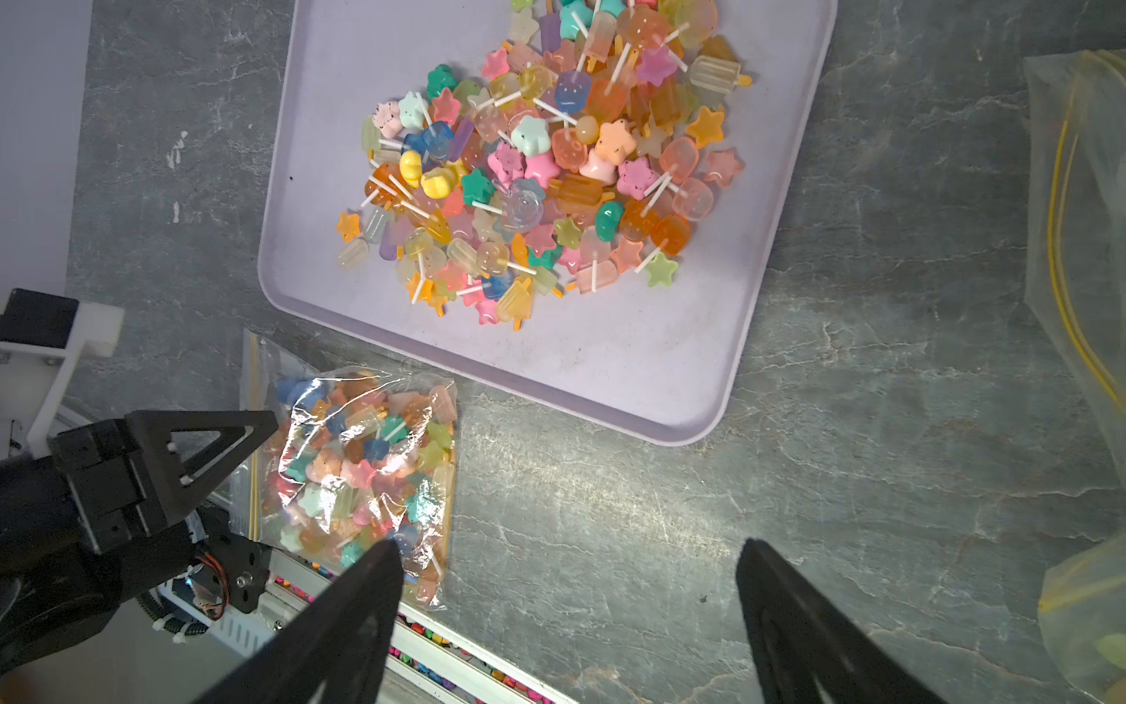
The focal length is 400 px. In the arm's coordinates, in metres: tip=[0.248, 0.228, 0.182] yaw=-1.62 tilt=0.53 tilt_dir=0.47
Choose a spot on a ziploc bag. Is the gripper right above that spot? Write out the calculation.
Ziploc bag: pixel (346, 482)
Spot straight below the gripper: (639, 424)
Gap right in the picture ≈ -0.230 m
Gap up in the picture ≈ -0.057 m
Picture right, in the arm's axes = (cos(yaw), sin(yaw)) = (cos(-1.62), sin(-1.62)) = (-0.049, -0.999)
Picture up, in the arm's axes = (-sin(yaw), cos(yaw)) = (0.999, -0.049)
Move = gap right × picture right + gap up × picture up = -0.230 × (-0.049, -0.999) + (-0.057) × (0.999, -0.049) = (-0.046, 0.233) m
New position = tip + move = (0.248, 0.228) + (-0.046, 0.233) = (0.202, 0.461) m
Length of the move = √((-0.046)² + 0.233²) = 0.237 m
Lined up (within 0.02 m)? 0.237 ≥ 0.02, so no
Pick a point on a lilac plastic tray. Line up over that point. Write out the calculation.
Lilac plastic tray: pixel (627, 355)
Spot straight below the gripper: (639, 424)
Gap right in the picture ≈ -0.008 m
Gap up in the picture ≈ 0.042 m
Picture right, in the arm's axes = (cos(yaw), sin(yaw)) = (cos(-1.62), sin(-1.62)) = (-0.049, -0.999)
Picture up, in the arm's axes = (-sin(yaw), cos(yaw)) = (0.999, -0.049)
Move = gap right × picture right + gap up × picture up = -0.008 × (-0.049, -0.999) + 0.042 × (0.999, -0.049) = (0.042, 0.006) m
New position = tip + move = (0.248, 0.228) + (0.042, 0.006) = (0.290, 0.234) m
Length of the move = √(0.042² + 0.006²) = 0.042 m
Lined up before the move (within 0.02 m)? 0.042 ≥ 0.02, so no
